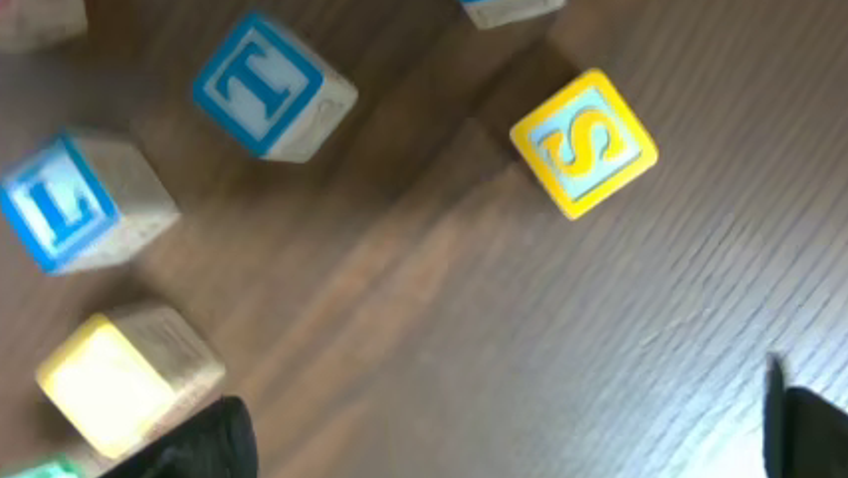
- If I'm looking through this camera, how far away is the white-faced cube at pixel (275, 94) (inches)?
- 7.1 inches.
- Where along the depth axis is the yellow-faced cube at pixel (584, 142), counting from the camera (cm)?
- 17.3 centimetres.
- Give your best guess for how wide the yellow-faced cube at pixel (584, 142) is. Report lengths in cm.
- 3.0 centimetres.
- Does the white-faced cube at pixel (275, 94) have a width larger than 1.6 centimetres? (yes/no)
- Yes.
